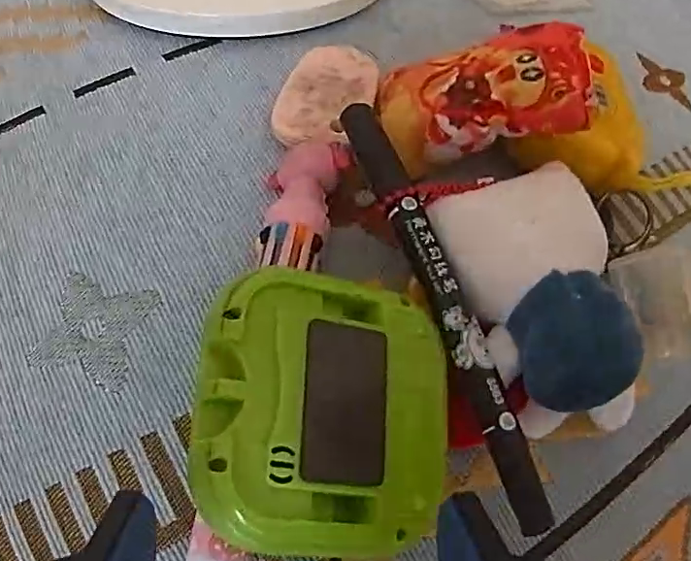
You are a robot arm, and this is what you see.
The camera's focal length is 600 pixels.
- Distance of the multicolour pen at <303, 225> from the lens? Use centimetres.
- It's 17.6cm away.
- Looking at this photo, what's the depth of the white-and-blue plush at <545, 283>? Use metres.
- Maybe 0.153m.
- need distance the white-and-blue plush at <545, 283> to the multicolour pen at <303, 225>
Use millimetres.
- Approximately 71mm.
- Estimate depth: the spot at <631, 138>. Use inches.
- 8.0in.
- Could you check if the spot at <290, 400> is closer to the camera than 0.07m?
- no
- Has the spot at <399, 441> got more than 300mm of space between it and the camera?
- no
